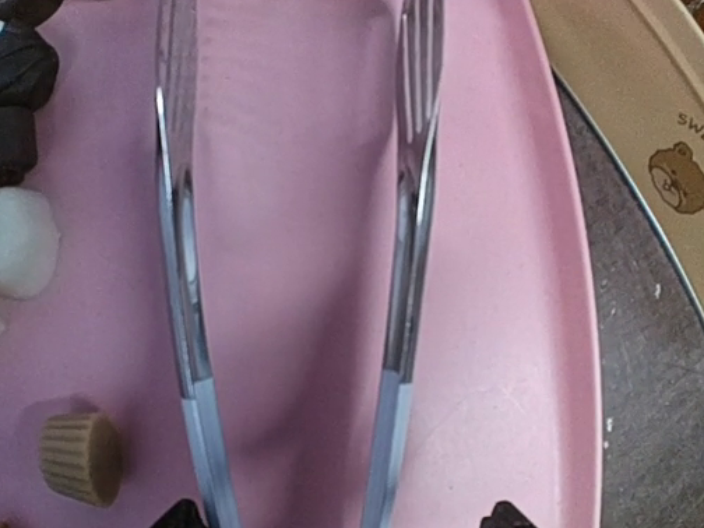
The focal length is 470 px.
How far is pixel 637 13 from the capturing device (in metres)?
0.101

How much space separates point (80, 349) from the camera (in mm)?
110

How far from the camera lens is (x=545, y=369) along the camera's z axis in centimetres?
13.1

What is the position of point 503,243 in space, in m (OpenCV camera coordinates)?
(0.044, -0.006, 0.132)

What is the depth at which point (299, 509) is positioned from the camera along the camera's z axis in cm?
11.6

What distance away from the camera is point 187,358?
8.4 cm

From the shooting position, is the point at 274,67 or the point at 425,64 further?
the point at 274,67

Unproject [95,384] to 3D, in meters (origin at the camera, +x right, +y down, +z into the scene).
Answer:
(-0.069, 0.032, 0.110)

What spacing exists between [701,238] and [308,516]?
0.153 meters

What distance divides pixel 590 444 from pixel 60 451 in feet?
0.477

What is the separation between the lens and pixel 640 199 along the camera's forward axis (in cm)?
14.4

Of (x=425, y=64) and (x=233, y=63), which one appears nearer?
(x=425, y=64)

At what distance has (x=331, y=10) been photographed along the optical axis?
129 mm

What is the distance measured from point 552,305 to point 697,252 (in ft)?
0.206

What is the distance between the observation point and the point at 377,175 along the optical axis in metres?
0.127

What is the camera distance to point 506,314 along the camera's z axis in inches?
5.12

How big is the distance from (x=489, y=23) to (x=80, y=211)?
13.8 centimetres

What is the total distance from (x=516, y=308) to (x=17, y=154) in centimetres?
14.3

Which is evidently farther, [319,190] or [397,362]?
[319,190]

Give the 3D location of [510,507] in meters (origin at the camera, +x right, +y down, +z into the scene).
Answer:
(0.033, 0.050, 0.084)

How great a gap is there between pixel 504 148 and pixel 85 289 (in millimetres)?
126
